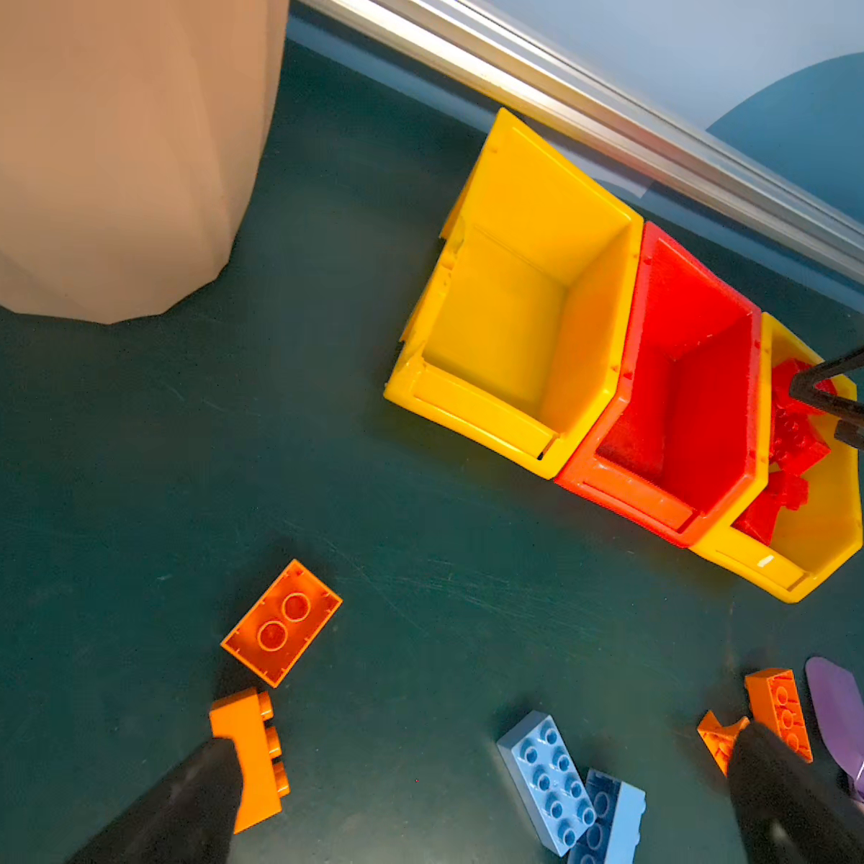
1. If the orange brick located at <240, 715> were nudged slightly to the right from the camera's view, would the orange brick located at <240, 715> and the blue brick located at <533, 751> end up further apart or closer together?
closer together
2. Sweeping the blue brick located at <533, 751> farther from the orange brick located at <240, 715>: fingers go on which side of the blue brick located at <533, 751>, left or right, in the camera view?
left
